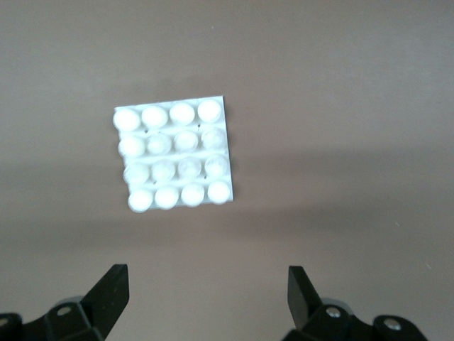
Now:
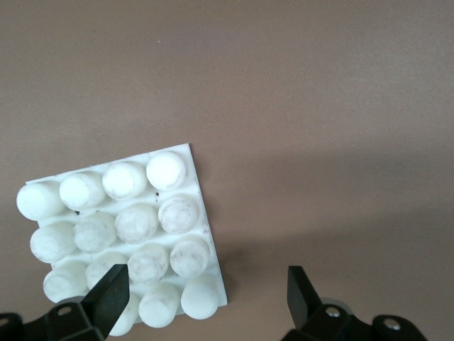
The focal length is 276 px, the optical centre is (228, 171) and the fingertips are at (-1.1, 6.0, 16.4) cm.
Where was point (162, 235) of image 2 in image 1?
[201, 150]
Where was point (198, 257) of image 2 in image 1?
[222, 165]
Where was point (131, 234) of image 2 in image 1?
[184, 146]
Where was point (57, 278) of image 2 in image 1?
[133, 169]
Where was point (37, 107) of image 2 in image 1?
[125, 59]
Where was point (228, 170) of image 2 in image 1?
[245, 116]
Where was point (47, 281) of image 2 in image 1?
[127, 170]
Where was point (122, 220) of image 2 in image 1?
[179, 137]
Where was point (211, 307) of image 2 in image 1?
[224, 198]
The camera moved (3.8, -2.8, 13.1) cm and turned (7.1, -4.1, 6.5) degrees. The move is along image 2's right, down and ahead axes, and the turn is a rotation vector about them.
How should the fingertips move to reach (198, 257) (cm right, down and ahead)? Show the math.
In image 1: (222, 165)
Lens distortion: small
With the camera's turn undone = (222, 165) rotated by (-7.1, 4.1, -6.5) degrees = (243, 199)
Shift in y = 199 − 257 = -58 px
Pixels from centre = 199 − 171 = 28 px
Depth = (focal length × move down − pixels from centre × move ahead) / shift = (276 × (-2.8) − 28 × 13.1) / (-58) = (-772.8 − 366.8) / (-58) = -1139.6 / (-58) = 19.6 cm
Right of the camera = (x − centre x) × depth / focal length = (198 − 228) × 19.6 / 276 = -2.1 cm
Down from the camera = (y − centre y) × depth / focal length = (257 − 171) × 19.6 / 276 = 6.1 cm
Offset = (right, down, depth) − fingertips = (-2.1, 6.1, 19.6) − (-1.1, 6.0, 16.4) = (-1.0, 0.1, 3.2) cm
Between the fingers? no
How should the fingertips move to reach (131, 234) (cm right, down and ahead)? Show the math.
In image 1: (184, 146)
Lens distortion: small
With the camera's turn undone = (184, 146) rotated by (-7.1, 4.1, -6.5) degrees = (204, 184)
Shift in x = 204 − 131 = 73 px
Pixels from centre = 204 − 228 = -24 px
Depth = (focal length × move right − pixels from centre × move ahead) / shift = (276 × 3.8 − (-24) × 13.1) / 73 = (1048.8 − (-314.4)) / 73 = 1363.2 / 73 = 18.7 cm
Right of the camera = (x − centre x) × depth / focal length = (131 − 228) × 18.7 / 276 = -6.6 cm
Down from the camera = (y − centre y) × depth / focal length = (234 − 171) × 18.7 / 276 = 4.3 cm
Offset = (right, down, depth) − fingertips = (-6.6, 4.3, 18.7) − (-1.1, 6.0, 16.4) = (-5.5, -1.7, 2.3) cm
Between the fingers? no
